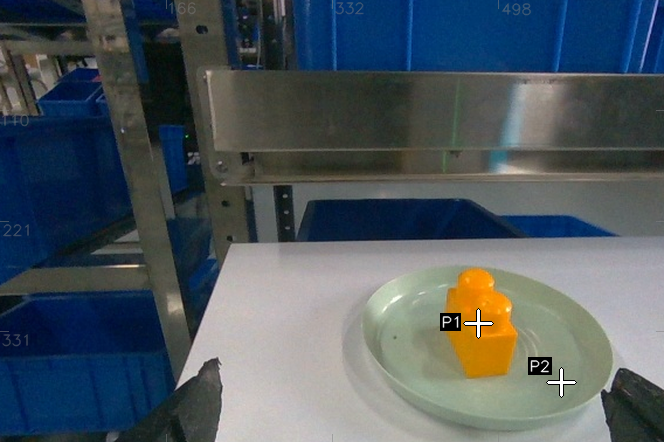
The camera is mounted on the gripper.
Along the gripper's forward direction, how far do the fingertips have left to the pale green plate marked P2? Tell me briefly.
About 17.4 cm along the axis.

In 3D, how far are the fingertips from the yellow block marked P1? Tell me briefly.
Approximately 23.0 cm.

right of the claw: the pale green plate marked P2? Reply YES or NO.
YES

